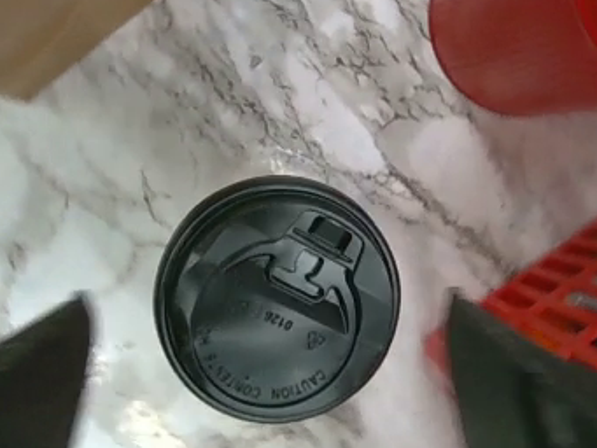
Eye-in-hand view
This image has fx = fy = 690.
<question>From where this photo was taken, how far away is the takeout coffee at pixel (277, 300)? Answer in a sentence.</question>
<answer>The depth of the takeout coffee at pixel (277, 300) is 23.9 cm.</answer>
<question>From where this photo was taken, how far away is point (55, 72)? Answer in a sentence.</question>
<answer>The depth of point (55, 72) is 31.5 cm.</answer>
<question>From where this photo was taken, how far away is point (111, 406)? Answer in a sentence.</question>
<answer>The depth of point (111, 406) is 35.2 cm.</answer>
